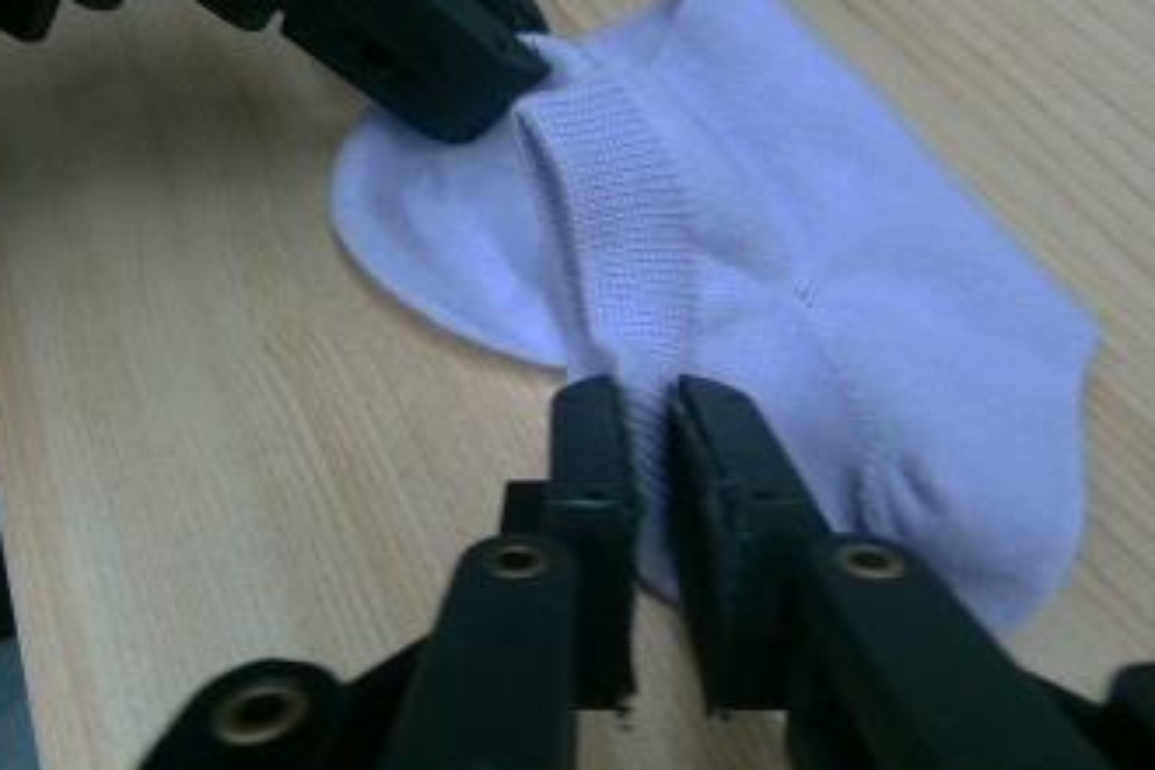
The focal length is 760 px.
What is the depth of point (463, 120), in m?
0.136
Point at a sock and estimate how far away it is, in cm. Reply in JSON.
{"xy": [701, 218], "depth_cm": 9.5}
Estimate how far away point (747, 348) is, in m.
0.096
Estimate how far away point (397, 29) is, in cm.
12.3
